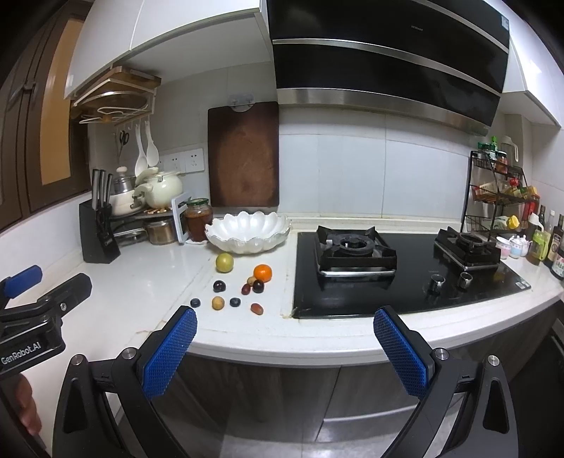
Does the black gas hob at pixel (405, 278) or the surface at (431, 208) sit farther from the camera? surface at (431, 208)
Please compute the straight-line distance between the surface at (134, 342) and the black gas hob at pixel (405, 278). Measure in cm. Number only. 61.7
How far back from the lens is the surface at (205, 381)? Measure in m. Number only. 0.419
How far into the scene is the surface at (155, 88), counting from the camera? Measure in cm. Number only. 57.1
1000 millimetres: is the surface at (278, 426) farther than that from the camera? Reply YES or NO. NO
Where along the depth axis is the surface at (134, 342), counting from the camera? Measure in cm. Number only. 30.2
